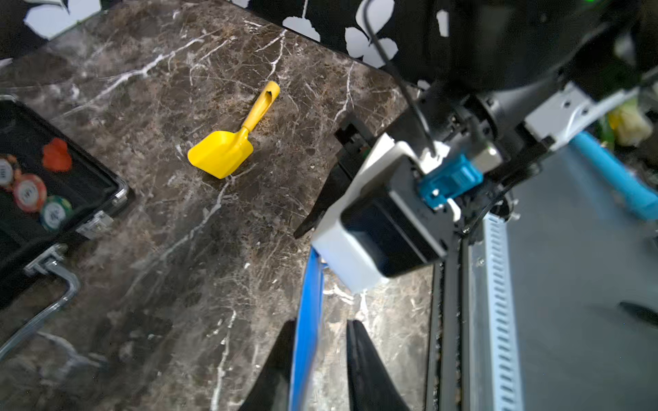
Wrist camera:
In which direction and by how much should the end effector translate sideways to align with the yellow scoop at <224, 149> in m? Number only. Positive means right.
-0.150
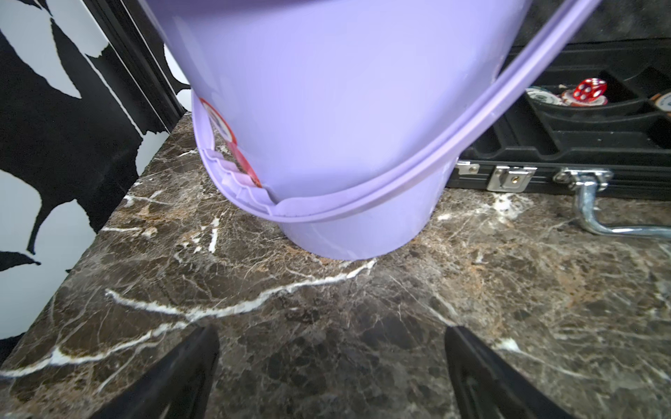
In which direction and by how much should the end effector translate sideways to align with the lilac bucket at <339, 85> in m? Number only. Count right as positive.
0.003
